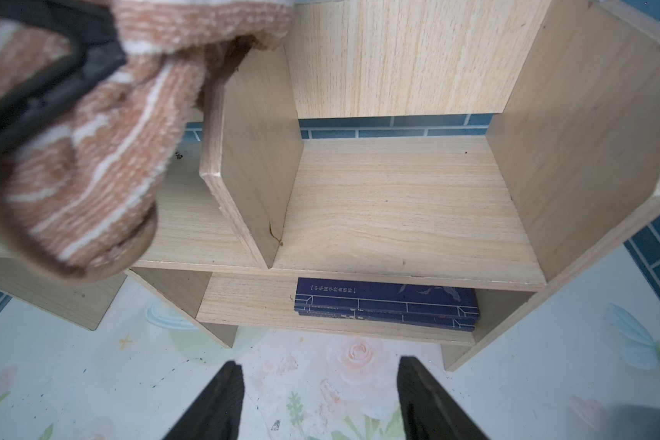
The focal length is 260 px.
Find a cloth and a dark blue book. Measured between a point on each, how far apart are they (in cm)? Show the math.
Cloth: at (64, 195), depth ~ 7.9 cm
Dark blue book: at (360, 296), depth ~ 28.2 cm
Gap in the image plane ~ 15.3 cm
Depth gap = 28.2 - 7.9 = 20.3 cm
Distance = sqrt(gap in the image plane**2 + depth gap**2) = sqrt(15.3**2 + 20.3**2) = 25.4 cm
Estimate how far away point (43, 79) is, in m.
0.07
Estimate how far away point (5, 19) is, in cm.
6.3
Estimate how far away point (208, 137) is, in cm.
12.8
